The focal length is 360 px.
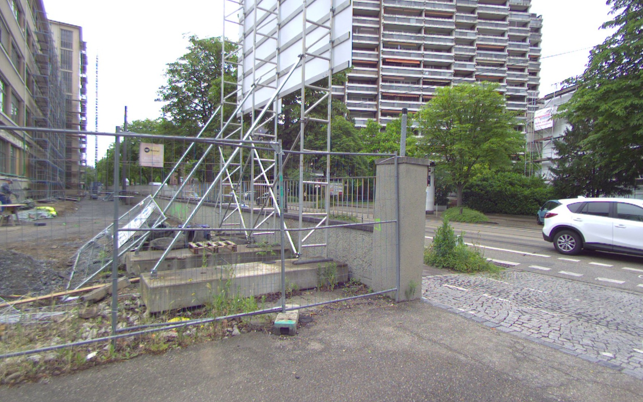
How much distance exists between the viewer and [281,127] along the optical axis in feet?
54.7

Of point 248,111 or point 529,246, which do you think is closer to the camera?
point 248,111

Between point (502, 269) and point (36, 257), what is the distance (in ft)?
32.8

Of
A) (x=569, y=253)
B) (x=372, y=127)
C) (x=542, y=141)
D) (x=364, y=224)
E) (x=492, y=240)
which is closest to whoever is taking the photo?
(x=364, y=224)

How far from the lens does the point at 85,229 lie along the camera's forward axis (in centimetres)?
1285

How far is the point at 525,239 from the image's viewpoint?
13.0m

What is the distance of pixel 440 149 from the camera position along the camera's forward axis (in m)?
28.6

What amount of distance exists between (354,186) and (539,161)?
39.0 m

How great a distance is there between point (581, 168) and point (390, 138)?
2796cm

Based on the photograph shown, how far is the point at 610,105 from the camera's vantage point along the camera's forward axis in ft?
54.4

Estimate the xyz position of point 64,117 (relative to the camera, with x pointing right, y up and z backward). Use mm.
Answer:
(-45016, 14135, -61444)

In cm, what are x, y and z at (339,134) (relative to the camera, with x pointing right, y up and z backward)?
(202, 730, -4073)

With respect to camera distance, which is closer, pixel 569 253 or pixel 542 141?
pixel 569 253

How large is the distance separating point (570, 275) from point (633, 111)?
44.2ft

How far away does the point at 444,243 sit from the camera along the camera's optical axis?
841 cm

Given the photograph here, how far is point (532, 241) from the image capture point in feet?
37.8

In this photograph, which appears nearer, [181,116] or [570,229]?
[570,229]

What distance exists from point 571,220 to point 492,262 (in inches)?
163

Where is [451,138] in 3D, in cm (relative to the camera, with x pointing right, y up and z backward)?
(971, 452, -2686)

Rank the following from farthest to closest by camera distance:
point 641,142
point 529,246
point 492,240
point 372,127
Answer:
point 372,127 > point 641,142 > point 492,240 > point 529,246

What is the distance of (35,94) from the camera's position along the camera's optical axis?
34877mm

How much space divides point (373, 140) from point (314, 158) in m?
13.1

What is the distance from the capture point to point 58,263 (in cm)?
682
